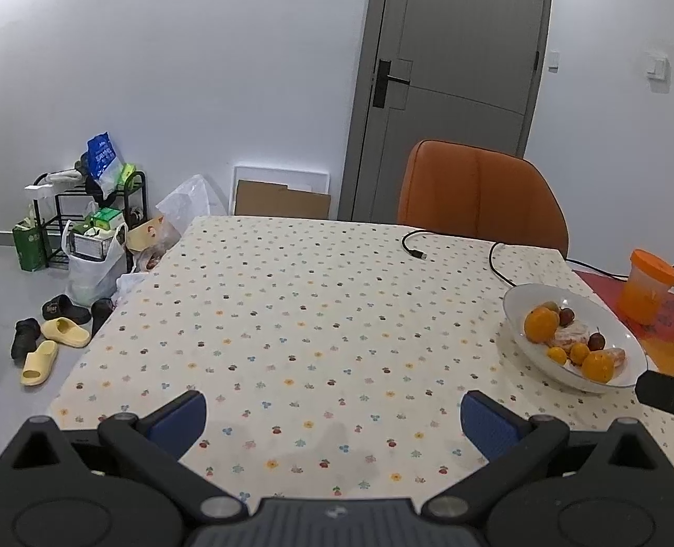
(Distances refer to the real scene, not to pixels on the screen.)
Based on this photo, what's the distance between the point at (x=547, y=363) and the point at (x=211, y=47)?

181.1cm.

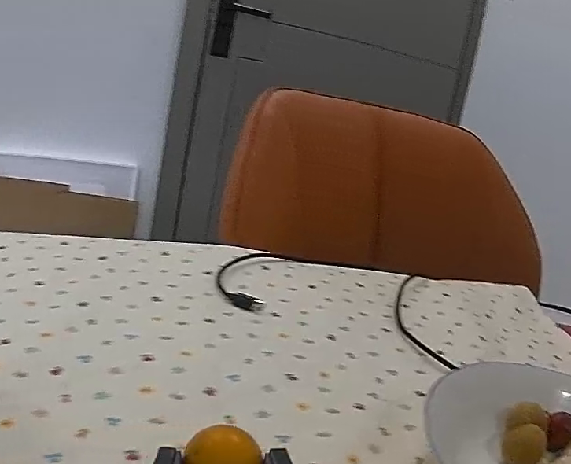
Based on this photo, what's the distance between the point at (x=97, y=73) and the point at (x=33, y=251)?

124.2cm.

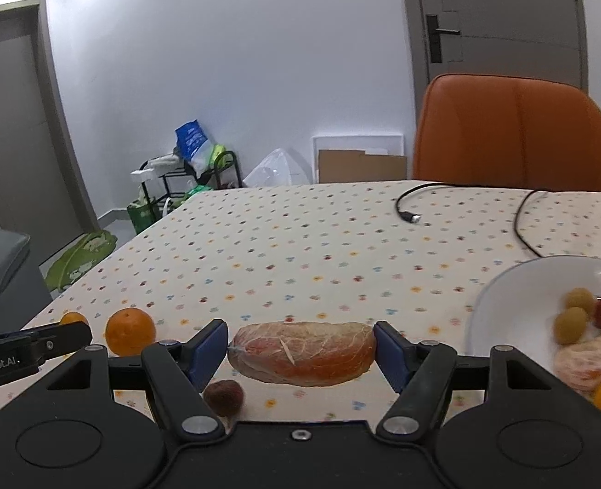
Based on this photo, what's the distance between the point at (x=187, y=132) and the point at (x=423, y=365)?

189.8cm.

